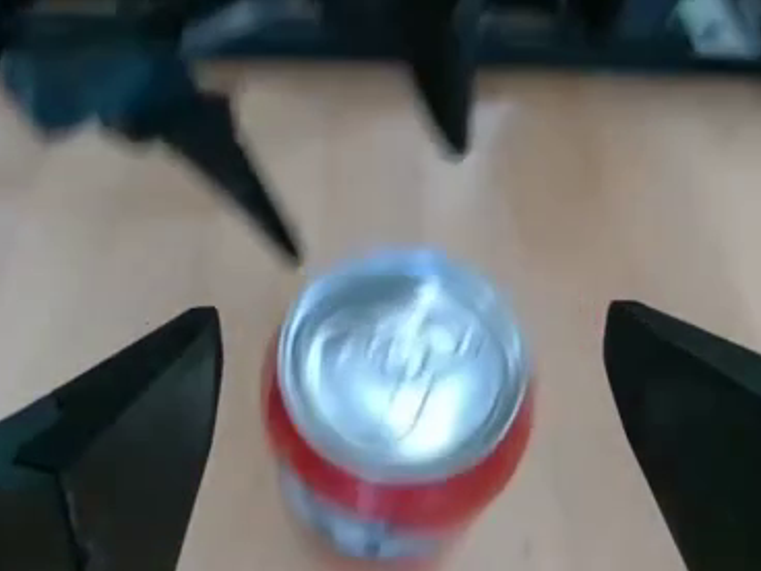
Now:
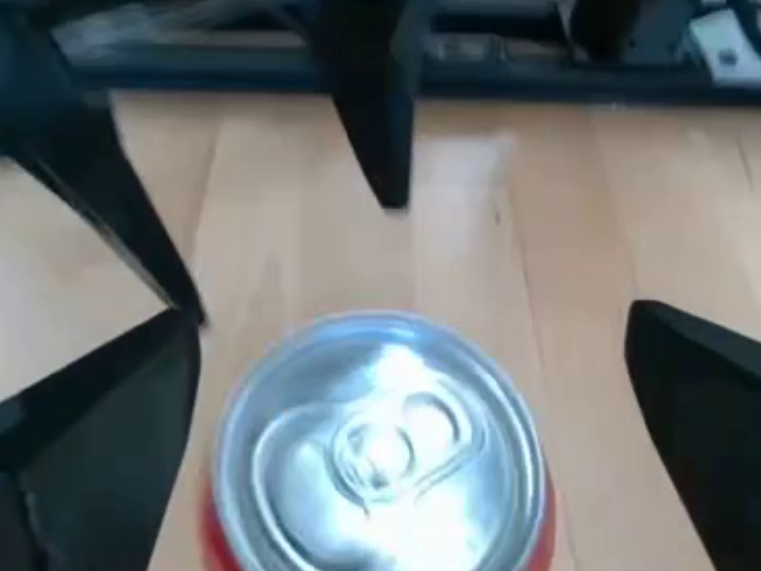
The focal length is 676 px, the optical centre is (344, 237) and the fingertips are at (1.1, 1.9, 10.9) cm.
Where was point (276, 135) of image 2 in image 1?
[298, 98]
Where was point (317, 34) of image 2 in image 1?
[342, 5]
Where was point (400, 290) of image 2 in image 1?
[414, 234]
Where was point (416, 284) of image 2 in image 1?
[428, 229]
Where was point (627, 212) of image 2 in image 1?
[612, 172]
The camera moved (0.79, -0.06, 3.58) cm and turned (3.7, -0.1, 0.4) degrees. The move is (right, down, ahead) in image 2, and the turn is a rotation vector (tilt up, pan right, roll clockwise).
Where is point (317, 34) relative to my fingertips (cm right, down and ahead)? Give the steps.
In image 1: (342, 5)
Lens distortion: small
Corrected for the turn = (342, 5) rotated by (-3.7, 0.1, -0.4) degrees = (342, 53)
Parallax in x = 342 - 317 = 25 px
Pixels from centre = 342 - 344 = -2 px
Depth = (focal length * move right - pixels from centre * move ahead) / parallax = (676 * 0.79 - (-2) * 3.58) / 25 = (534.04 - (-7.16)) / 25 = 541.2 / 25 = 21.6 cm
Right of the camera = (x - centre x) * depth / focal length = (317 - 344) * 21.6 / 676 = -0.9 cm
Down from the camera = (y - centre y) * depth / focal length = (34 - 237) * 21.6 / 676 = -6.5 cm
Offset = (right, down, depth) - fingertips = (-0.9, -6.5, 21.6) - (1.1, 1.9, 10.9) = (-2.0, -8.4, 10.7) cm
If I closed now, would that point be between the fingertips? no
